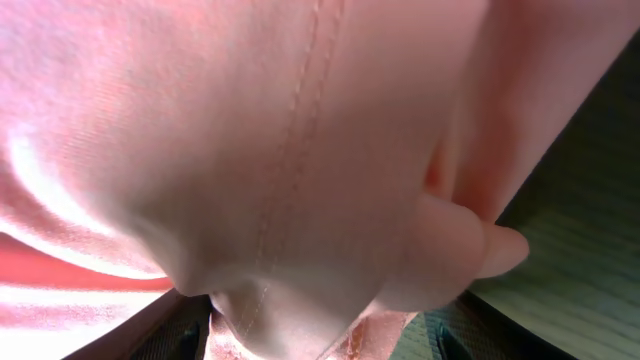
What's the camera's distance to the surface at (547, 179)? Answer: 72 millimeters.
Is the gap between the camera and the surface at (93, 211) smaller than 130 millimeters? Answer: Yes.
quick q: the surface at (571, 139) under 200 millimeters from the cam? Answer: Yes.
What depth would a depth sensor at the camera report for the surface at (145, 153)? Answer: 76 millimeters.
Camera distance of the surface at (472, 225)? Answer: 76 millimeters.
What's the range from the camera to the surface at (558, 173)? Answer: 71 millimeters.
